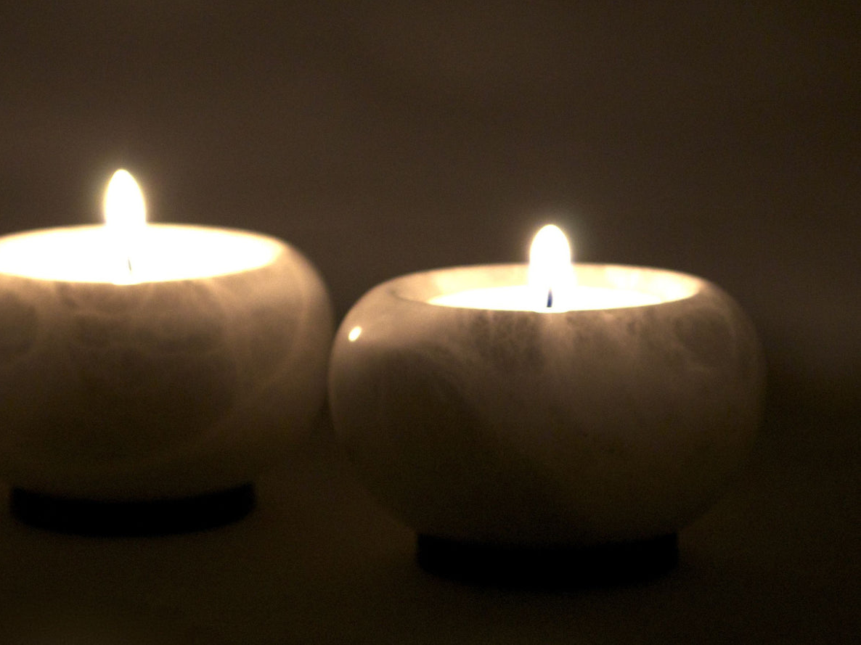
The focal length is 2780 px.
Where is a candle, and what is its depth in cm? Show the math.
Location: (547, 400)
Edge pixels: (332, 400), (761, 400)
Size in the image = 761 - 332 = 429 px
Real size ≈ 8.0 cm
Distance = focal length * real size / size in the image = 2780 * 8.0 / 429 = 51.8 cm
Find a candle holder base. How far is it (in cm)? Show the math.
Location: (549, 562)
Edge pixels: (417, 560), (676, 562)
Size in the image = sqrt((676 - 417)^2 + (562 - 560)^2) = 259 px
Real size ≈ 5.0 cm
Distance = focal length * real size / size in the image = 2780 * 5.0 / 259 = 53.7 cm
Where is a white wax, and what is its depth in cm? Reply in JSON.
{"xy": [128, 253], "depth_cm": 62.5}
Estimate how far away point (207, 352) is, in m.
0.565
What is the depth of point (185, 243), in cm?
63.2
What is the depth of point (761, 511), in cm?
58.3
